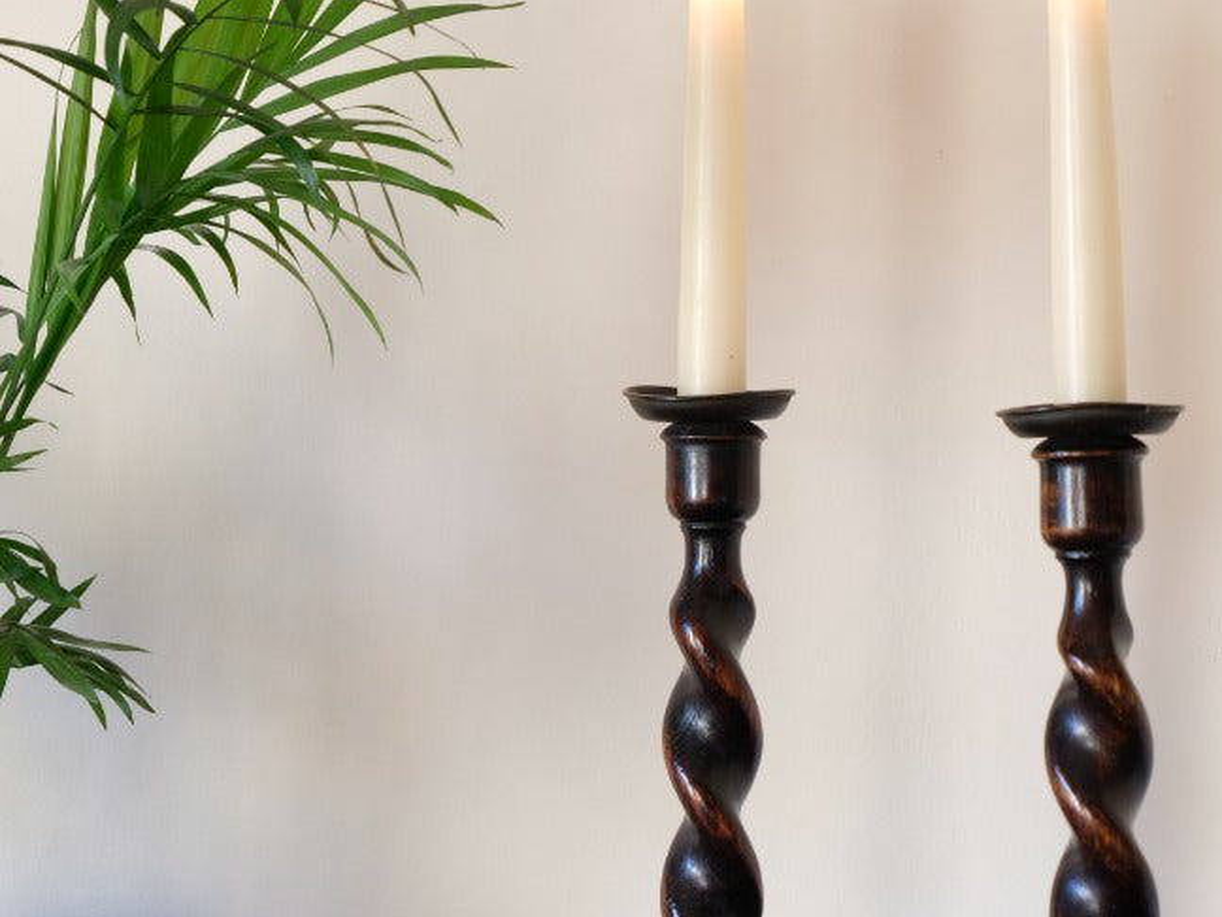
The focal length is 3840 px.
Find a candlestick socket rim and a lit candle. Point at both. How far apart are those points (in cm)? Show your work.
Candlestick socket rim: at (1089, 423), depth ≈ 116.8 cm
Lit candle: at (1081, 182), depth ≈ 118.7 cm
Offset in the image plane ≈ 7.7 cm
Depth offset = 118.7 − 116.8 = 1.9 cm
Distance = √(offset in the image plane² + depth offset²) = √(7.7² + 1.9²) = 7.9 cm
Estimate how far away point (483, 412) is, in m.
1.513
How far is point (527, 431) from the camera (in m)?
1.509
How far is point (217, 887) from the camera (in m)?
1.525
